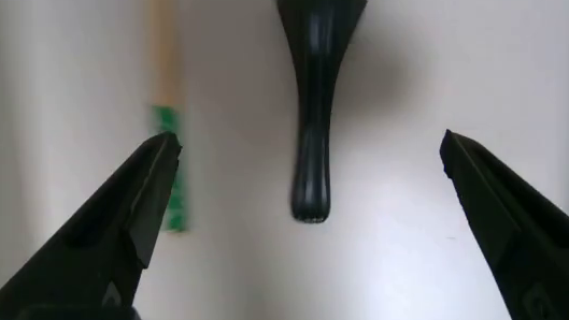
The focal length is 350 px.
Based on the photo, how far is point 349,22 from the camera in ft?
0.587

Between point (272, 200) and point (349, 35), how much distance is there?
10.3 cm

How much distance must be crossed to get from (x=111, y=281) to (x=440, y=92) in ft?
0.580

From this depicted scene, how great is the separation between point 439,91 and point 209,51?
0.128 metres

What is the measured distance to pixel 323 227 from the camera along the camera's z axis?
20.8cm

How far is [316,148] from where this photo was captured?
0.192 meters

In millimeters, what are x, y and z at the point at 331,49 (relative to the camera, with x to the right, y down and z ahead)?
(24, -57, 179)

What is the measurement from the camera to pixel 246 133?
20.4cm

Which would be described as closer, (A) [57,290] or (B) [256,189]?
(A) [57,290]

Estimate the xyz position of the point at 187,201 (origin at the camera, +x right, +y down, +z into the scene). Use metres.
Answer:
(-0.059, 0.025, 0.217)

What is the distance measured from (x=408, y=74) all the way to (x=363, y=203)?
76 mm

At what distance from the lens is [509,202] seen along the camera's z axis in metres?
0.089

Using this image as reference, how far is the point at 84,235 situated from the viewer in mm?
80

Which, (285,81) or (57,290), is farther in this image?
(285,81)

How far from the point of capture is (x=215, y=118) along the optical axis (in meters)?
0.202

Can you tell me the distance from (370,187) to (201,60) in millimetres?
119

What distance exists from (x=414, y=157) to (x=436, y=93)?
3.6 cm

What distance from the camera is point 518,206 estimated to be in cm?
8.8

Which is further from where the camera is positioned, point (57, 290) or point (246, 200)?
point (246, 200)

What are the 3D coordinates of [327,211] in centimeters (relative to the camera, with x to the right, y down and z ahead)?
(2.5, 2.9, 20.4)

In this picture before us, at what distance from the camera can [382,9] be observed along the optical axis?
18.3 cm
